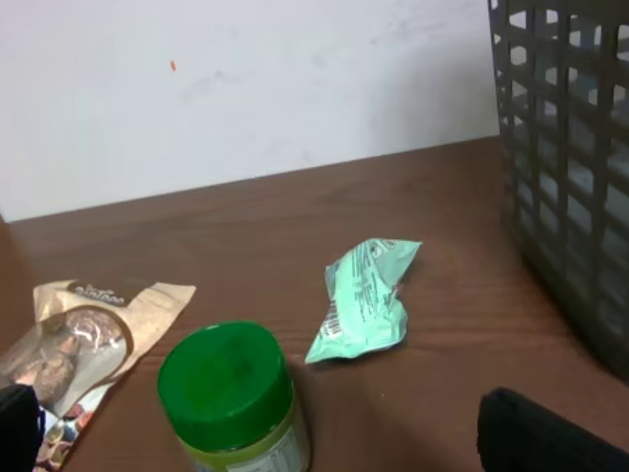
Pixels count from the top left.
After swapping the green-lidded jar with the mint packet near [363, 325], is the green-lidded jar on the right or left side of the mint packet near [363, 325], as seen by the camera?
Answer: right
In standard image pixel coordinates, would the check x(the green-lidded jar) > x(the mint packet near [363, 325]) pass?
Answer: no
